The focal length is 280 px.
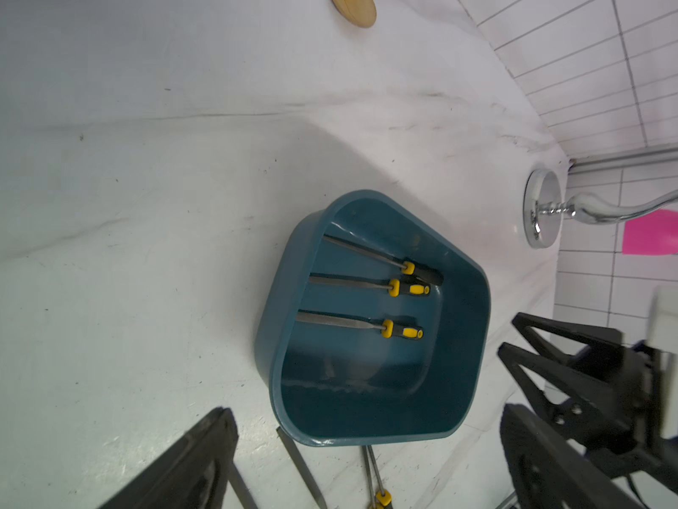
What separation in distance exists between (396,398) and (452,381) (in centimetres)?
6.8

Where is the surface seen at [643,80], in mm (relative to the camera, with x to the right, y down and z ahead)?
(495, -265, 429)

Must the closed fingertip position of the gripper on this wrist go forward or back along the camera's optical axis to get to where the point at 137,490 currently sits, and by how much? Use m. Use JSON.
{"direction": "back", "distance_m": 0.038}

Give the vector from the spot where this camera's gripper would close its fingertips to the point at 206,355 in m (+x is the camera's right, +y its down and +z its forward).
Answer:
(-0.098, 0.015, 0.110)

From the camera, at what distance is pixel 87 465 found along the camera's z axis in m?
0.171

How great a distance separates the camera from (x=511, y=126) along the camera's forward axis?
47.5 centimetres

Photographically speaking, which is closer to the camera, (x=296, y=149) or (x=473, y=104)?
(x=296, y=149)

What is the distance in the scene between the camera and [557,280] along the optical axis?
70.6 cm

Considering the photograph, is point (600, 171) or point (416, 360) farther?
point (600, 171)

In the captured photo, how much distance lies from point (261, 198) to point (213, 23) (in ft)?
0.363

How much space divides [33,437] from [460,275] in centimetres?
34.8

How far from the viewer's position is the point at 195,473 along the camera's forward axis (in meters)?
0.068

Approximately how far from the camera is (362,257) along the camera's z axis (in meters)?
0.283

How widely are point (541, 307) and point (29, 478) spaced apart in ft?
2.504

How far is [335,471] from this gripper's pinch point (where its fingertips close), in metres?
0.237

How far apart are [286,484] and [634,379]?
0.288 meters

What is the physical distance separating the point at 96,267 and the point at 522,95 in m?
0.641

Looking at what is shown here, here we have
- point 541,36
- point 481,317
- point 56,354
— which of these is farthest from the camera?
point 541,36

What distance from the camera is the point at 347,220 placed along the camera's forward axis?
10.07 inches

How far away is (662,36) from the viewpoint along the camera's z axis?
0.362 meters

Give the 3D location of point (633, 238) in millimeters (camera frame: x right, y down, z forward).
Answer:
(535, -28, 480)

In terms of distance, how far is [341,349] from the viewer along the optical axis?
273 millimetres

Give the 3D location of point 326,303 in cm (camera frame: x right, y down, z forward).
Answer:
(-0.9, 4.2, 26.0)

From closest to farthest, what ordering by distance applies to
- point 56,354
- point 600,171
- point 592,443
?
point 56,354 → point 592,443 → point 600,171

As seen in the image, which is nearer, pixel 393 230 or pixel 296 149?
pixel 296 149

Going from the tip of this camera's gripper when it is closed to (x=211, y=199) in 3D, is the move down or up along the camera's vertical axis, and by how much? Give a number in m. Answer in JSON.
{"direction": "up", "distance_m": 0.086}

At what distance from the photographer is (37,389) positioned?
0.158 m
